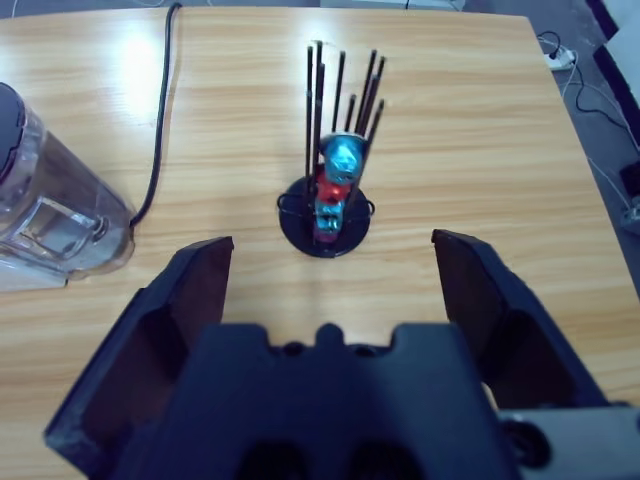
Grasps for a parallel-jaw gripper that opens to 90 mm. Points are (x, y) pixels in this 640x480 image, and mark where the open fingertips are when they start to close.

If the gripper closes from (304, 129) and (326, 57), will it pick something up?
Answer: Yes

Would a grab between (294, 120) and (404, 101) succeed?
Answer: Yes

